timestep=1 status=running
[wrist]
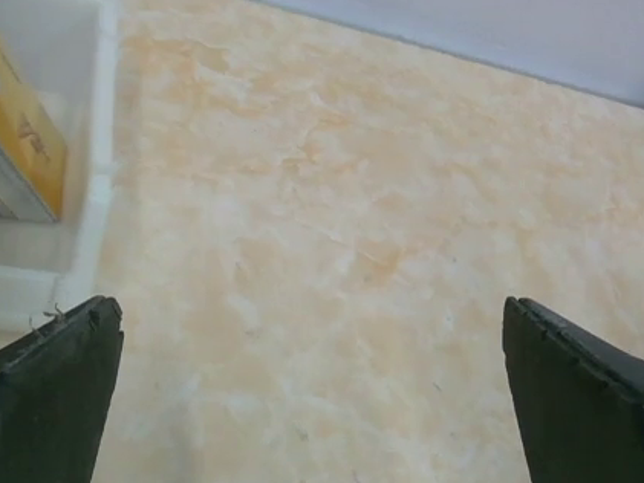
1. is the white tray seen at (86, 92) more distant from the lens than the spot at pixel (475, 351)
Nope.
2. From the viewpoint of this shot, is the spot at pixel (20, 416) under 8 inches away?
Yep.
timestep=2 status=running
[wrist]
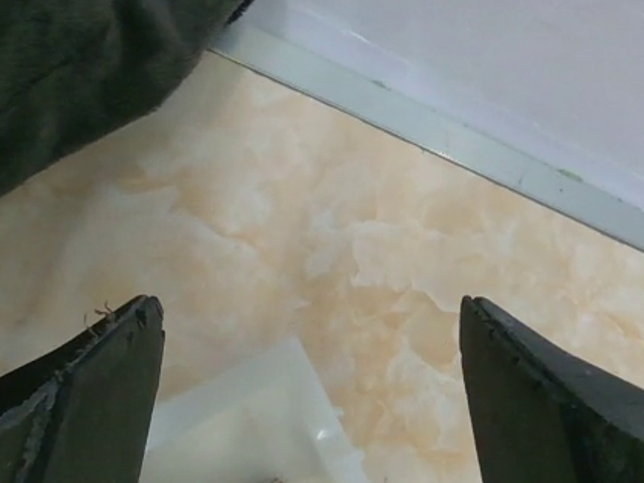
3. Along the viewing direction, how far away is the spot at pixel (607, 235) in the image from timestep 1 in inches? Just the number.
24.4
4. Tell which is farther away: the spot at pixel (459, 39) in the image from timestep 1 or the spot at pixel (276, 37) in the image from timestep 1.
spot at pixel (459, 39) in the image from timestep 1
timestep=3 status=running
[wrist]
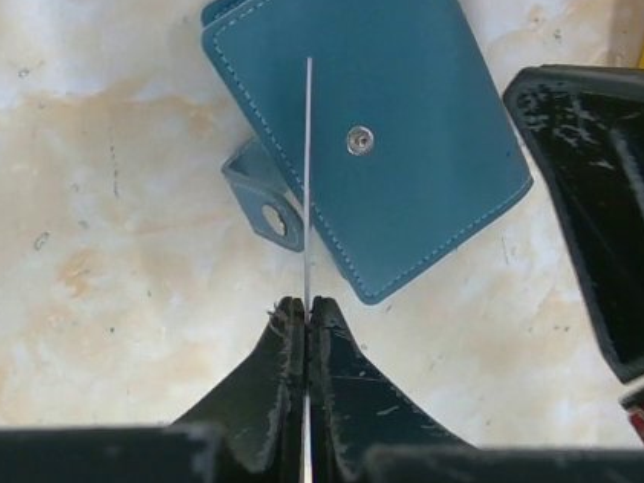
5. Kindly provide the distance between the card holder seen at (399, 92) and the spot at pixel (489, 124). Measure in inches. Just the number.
1.4
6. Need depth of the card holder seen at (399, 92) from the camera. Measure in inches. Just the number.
8.0
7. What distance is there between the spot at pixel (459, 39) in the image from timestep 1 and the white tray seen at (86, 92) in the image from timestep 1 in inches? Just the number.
17.9
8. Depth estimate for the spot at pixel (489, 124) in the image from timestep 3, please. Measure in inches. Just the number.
8.5
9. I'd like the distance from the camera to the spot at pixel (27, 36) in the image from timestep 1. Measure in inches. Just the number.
13.9
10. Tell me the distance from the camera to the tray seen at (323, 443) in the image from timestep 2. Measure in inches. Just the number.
10.6
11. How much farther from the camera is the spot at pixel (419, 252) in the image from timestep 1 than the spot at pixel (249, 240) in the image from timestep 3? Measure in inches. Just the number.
10.3
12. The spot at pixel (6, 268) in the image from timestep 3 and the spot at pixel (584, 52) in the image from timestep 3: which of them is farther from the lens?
spot at pixel (584, 52) in the image from timestep 3
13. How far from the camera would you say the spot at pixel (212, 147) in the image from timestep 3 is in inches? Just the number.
8.1
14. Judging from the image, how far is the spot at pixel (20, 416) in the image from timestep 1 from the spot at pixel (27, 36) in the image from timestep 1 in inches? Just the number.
12.3
